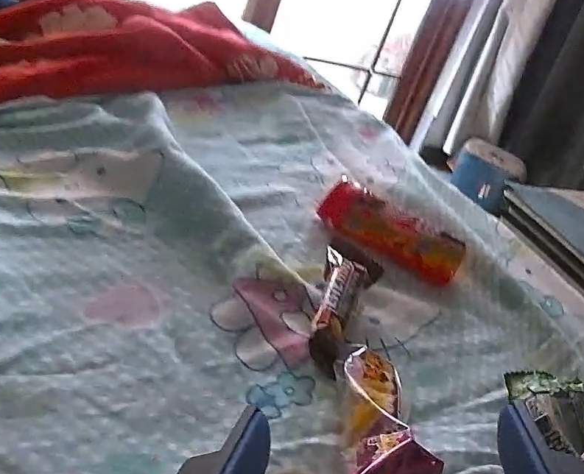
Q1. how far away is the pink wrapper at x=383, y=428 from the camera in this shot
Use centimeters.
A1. approximately 14.3 centimeters

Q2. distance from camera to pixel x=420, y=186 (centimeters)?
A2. approximately 35.1 centimeters

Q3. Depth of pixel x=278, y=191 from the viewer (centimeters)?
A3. approximately 31.2 centimeters

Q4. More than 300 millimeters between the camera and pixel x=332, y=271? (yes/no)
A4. no

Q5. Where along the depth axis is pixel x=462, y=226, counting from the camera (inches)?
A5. approximately 12.3 inches

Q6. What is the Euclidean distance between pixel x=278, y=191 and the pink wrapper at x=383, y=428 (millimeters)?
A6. approximately 198 millimeters

